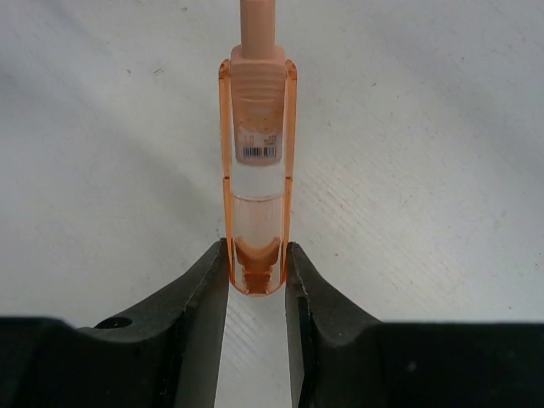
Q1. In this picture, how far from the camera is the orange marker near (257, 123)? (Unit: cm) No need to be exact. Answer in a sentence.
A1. In this image, the depth of the orange marker near (257, 123) is roughly 13 cm.

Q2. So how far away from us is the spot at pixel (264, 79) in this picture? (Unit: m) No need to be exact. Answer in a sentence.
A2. The spot at pixel (264, 79) has a depth from the camera of 0.13 m.

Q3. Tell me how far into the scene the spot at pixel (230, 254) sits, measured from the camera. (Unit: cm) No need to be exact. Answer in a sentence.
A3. The spot at pixel (230, 254) lies at roughly 14 cm from the camera.

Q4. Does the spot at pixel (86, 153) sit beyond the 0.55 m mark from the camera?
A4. No.

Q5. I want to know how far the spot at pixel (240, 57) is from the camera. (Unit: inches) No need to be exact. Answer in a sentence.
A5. From the lens, the spot at pixel (240, 57) is about 5 in away.

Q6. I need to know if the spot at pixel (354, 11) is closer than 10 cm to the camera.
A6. No.

